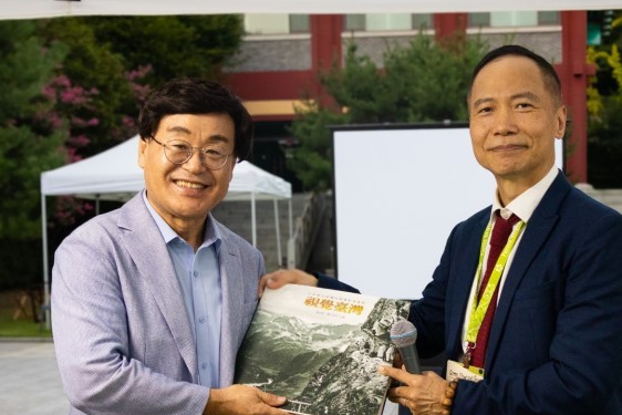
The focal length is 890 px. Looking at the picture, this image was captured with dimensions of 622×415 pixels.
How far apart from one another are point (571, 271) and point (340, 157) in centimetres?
408

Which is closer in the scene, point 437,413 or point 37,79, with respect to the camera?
point 437,413

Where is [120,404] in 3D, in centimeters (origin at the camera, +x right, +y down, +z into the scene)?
(-42, 44, 201)

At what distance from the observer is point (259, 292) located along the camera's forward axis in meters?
2.46

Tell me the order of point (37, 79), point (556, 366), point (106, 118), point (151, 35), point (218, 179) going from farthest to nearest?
point (151, 35)
point (106, 118)
point (37, 79)
point (218, 179)
point (556, 366)

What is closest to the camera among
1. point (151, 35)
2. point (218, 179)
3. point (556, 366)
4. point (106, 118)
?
point (556, 366)

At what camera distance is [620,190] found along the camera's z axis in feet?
92.7

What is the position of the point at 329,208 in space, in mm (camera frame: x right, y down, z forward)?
(537, 48, 25359)

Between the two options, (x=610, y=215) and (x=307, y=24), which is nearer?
(x=610, y=215)

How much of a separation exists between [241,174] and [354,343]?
37.5 ft

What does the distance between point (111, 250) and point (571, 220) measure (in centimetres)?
111

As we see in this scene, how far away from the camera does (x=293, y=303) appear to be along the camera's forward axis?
7.72 feet

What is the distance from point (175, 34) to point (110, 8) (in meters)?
26.9

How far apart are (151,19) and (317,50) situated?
18.6ft

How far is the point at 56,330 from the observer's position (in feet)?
7.09

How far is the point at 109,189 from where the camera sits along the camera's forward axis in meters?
13.2

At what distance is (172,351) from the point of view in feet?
7.14

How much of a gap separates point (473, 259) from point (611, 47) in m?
43.7

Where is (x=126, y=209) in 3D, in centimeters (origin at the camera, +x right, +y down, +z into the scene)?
(-46, 1, 231)

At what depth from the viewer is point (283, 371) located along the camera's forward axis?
2.19m

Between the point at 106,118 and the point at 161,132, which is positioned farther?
the point at 106,118

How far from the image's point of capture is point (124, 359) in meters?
2.05

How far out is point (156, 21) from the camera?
3027 centimetres
